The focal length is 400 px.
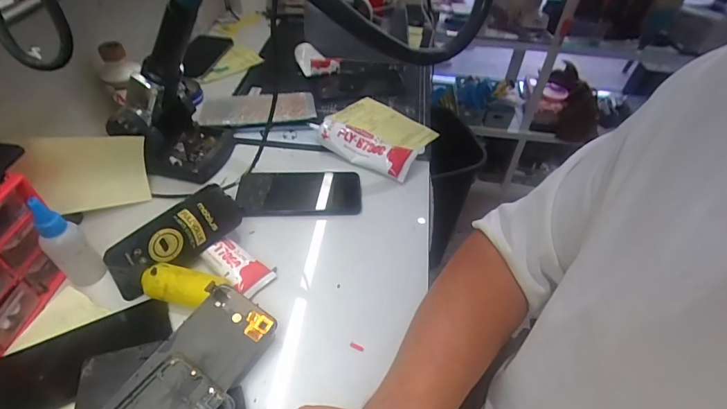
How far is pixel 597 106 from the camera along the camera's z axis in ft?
4.786

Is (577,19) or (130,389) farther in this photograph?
(577,19)

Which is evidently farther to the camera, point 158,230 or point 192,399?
point 158,230

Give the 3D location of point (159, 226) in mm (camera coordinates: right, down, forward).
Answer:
(-232, 25, 453)

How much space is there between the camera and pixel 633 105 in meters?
1.489

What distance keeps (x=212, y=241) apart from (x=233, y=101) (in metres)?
0.309

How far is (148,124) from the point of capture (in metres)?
0.507

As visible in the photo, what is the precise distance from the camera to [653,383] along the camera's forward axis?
0.700 ft

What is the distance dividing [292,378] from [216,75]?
0.656 metres

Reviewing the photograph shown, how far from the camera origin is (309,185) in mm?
537

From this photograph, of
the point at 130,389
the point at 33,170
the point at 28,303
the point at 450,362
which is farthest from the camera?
the point at 33,170

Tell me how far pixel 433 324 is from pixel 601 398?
0.410 feet

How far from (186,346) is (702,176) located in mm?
395

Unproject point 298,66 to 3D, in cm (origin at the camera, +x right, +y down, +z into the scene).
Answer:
(-13.3, -28.1, 81.2)

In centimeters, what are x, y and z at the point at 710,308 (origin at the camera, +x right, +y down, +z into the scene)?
(16.8, 5.1, 19.4)

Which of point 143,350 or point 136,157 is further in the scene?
point 136,157

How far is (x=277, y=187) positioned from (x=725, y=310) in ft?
1.455

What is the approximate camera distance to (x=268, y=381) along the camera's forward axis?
0.363m

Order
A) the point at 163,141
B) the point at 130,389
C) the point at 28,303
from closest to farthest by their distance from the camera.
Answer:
the point at 130,389 < the point at 28,303 < the point at 163,141

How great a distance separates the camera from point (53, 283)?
1.385 ft

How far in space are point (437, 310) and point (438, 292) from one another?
22 mm

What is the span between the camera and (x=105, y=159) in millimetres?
478

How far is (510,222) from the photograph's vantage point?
1.202ft
